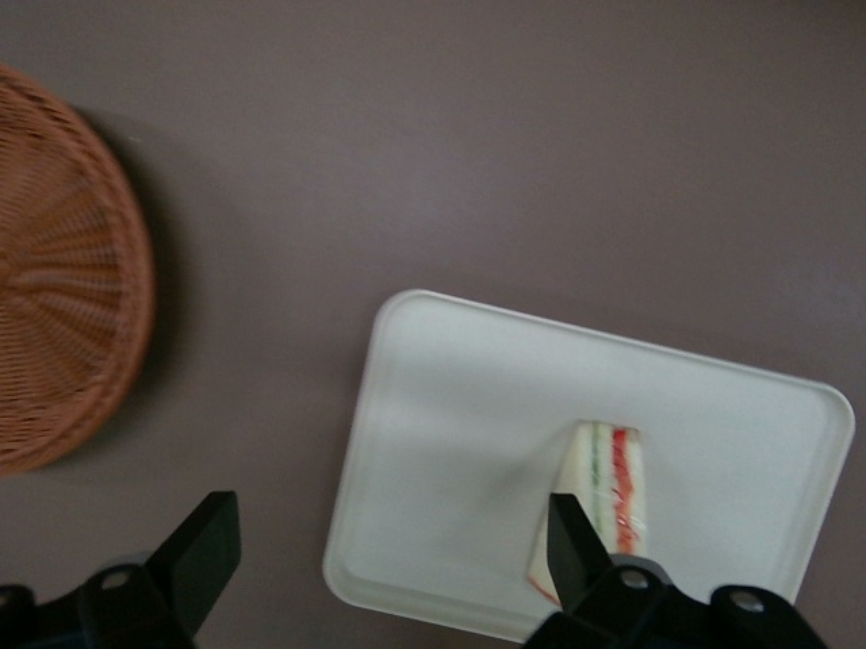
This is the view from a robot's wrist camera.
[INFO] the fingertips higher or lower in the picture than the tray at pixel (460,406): lower
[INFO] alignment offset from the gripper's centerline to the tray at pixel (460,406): right 1 in; down 2 in
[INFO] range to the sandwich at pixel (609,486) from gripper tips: 11 in
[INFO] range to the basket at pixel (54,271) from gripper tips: 15 in
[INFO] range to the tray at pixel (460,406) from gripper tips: 10 in
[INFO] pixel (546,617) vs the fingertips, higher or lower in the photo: lower
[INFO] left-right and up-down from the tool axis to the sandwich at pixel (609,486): right 6 in; down 4 in
